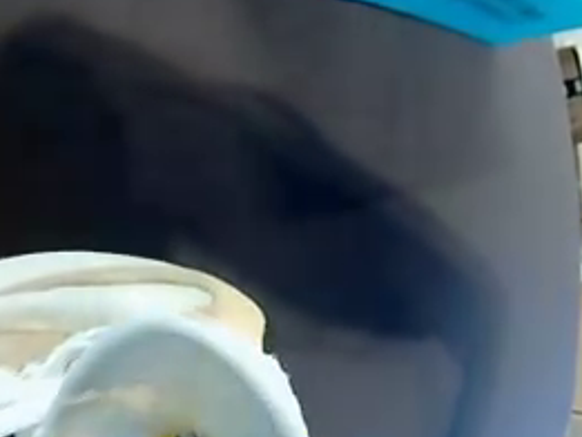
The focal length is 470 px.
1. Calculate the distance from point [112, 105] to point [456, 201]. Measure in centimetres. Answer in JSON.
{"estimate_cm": 29.5}
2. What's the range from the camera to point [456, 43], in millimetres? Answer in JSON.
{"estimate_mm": 410}
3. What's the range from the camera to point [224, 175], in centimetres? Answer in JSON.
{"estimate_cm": 23.3}
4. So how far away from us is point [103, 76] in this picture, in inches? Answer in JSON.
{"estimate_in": 7.6}
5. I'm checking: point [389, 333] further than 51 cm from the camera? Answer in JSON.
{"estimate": false}
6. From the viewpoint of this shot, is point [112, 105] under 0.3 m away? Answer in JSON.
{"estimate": true}
